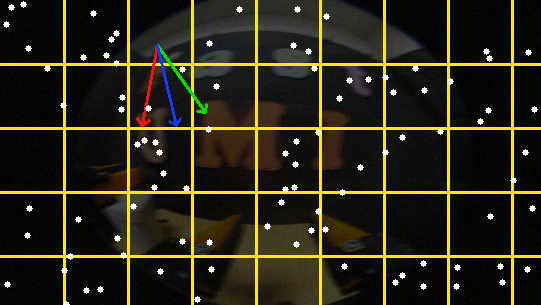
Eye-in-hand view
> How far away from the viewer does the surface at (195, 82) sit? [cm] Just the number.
48.0
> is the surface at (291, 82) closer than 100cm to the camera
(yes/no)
yes
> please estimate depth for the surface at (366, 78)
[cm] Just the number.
51.9
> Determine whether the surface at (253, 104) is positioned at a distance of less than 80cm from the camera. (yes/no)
yes
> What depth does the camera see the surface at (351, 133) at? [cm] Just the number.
56.5
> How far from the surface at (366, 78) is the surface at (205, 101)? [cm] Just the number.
89.4
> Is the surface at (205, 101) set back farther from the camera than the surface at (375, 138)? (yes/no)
no
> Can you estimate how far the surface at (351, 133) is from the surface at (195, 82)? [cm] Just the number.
81.0
